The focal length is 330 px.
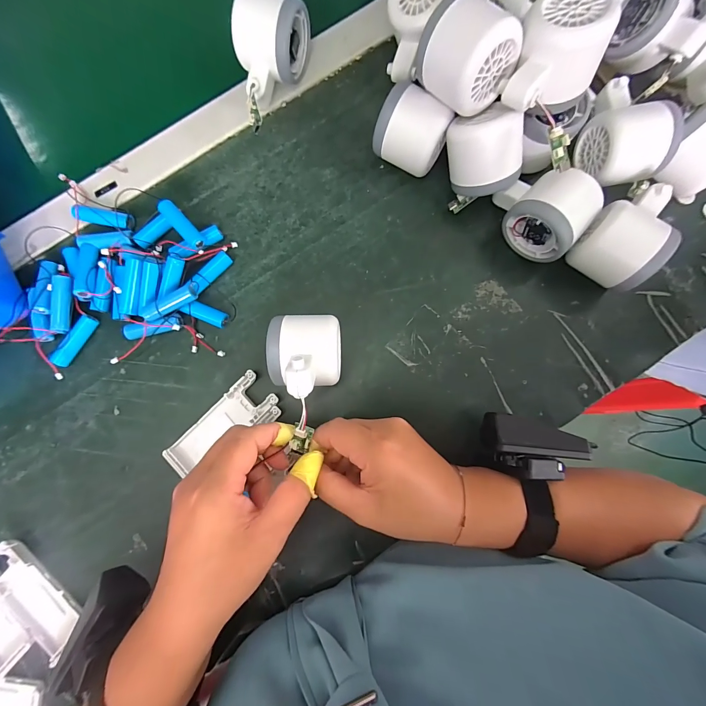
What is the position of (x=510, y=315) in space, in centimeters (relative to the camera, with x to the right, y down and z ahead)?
(14.6, -3.5, 30.4)

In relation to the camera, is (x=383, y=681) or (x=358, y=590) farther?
(x=358, y=590)

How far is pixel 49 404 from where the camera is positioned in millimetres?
303

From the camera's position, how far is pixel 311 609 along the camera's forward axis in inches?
9.49

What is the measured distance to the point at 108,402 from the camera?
11.94 inches

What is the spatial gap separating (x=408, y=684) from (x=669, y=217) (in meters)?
0.430

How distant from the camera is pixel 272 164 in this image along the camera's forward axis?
0.325 metres

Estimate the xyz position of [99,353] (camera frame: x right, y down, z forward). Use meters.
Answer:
(-0.239, 0.000, 0.308)

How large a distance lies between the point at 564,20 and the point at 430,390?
0.910 ft

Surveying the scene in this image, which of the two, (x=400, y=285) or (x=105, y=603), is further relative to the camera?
(x=400, y=285)

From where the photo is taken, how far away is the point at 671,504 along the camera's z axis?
0.230m

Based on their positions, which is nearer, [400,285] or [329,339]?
[329,339]

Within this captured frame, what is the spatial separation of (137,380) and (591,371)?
1.368 ft

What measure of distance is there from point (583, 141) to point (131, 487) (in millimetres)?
511

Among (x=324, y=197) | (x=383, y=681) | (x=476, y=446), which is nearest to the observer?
(x=383, y=681)

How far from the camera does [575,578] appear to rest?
19.8cm

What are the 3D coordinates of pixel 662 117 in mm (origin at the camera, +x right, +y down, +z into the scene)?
(244, -186, 258)

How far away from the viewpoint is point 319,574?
0.934 feet

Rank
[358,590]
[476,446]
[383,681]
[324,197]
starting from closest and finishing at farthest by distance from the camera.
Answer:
[383,681] → [358,590] → [476,446] → [324,197]

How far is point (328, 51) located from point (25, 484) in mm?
505

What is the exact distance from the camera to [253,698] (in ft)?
0.679

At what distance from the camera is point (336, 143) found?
0.323 m

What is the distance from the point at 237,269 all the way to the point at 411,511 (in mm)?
257
